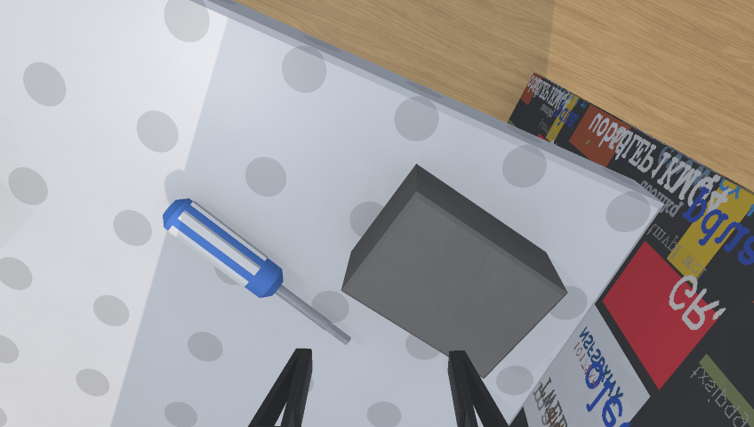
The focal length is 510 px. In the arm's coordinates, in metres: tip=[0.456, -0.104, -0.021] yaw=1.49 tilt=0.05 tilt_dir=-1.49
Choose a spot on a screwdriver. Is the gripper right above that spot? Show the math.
Screwdriver: pixel (236, 257)
Where the gripper would land: (386, 299)
Error right in the image ≈ -0.052 m
Error up in the image ≈ 0.004 m
Image right, in the arm's axes = (cos(yaw), sin(yaw)) = (cos(1.49), sin(1.49)) = (0.081, 0.997)
Image up, in the arm's axes = (-sin(yaw), cos(yaw)) = (-0.997, 0.081)
Move = error right × image right + error up × image up = -0.052 × (0.081, 0.997) + 0.004 × (-0.997, 0.081) = (-0.008, -0.052) m
Target = tip + move = (0.456, -0.104) + (-0.008, -0.052) = (0.448, -0.156) m
Length of the move = √((-0.008)² + (-0.052)²) = 0.053 m
Lined up (within 0.02 m)? 0.053 ≥ 0.02, so no
